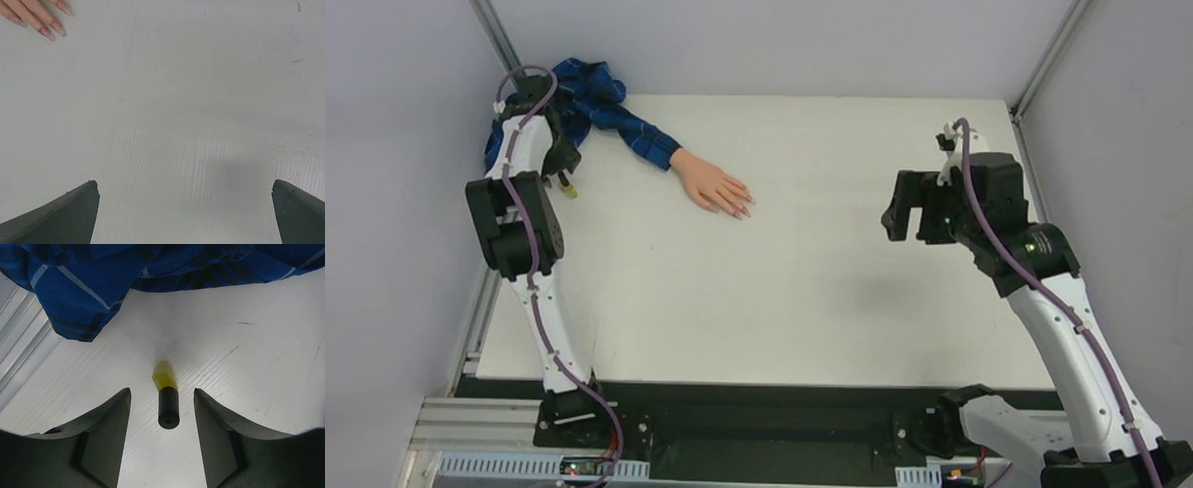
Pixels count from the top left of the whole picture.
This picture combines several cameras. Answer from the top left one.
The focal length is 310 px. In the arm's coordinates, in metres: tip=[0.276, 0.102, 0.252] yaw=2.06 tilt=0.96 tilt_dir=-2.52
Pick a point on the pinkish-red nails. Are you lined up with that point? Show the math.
Pinkish-red nails: pixel (58, 26)
Where the gripper would land if it went straight down: (224, 177)
Error right in the image ~ -0.230 m
Error up in the image ~ 0.212 m
Image right, in the arm's axes = (cos(yaw), sin(yaw)) = (cos(2.06), sin(2.06)) = (-0.470, 0.883)
Image up, in the arm's axes = (-sin(yaw), cos(yaw)) = (-0.883, -0.470)
Move = error right * image right + error up * image up = -0.230 * (-0.470, 0.883) + 0.212 * (-0.883, -0.470) = (-0.079, -0.303) m
Goal = tip + move = (0.276, 0.102) + (-0.079, -0.303) = (0.197, -0.201) m
Length of the move = sqrt((-0.079)**2 + (-0.303)**2) = 0.313 m
Lined up (within 0.02 m)? 0.313 >= 0.02, so no
